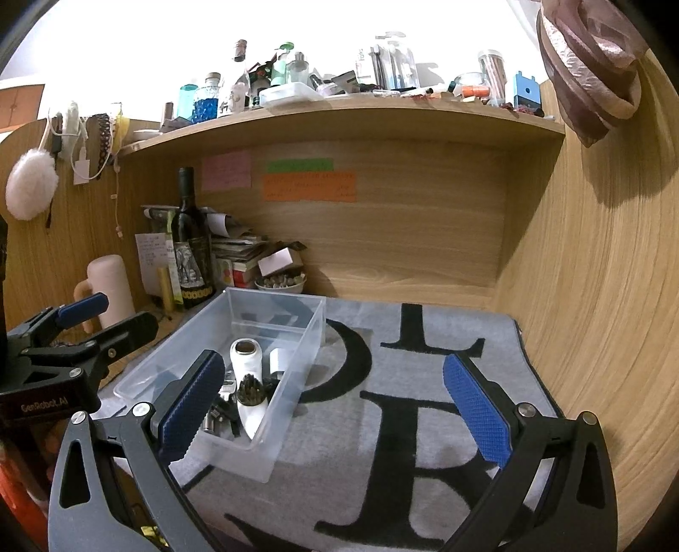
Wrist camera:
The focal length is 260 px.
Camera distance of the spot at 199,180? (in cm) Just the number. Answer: 56.6
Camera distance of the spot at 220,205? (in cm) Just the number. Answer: 57.8
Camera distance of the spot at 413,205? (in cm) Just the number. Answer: 48.7
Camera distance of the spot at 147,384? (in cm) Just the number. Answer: 21.5
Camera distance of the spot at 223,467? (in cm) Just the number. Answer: 17.7
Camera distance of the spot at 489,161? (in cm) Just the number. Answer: 41.2
